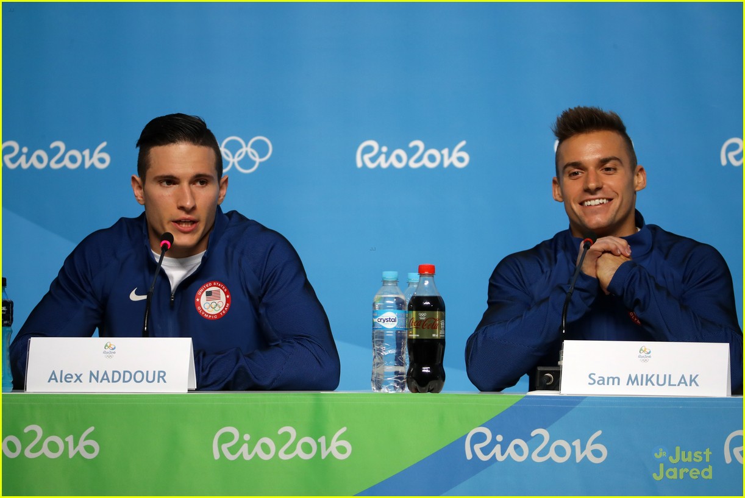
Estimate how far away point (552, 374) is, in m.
4.594
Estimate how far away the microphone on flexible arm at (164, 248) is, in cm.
475.1
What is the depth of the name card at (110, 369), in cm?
453.7
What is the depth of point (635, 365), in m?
4.484
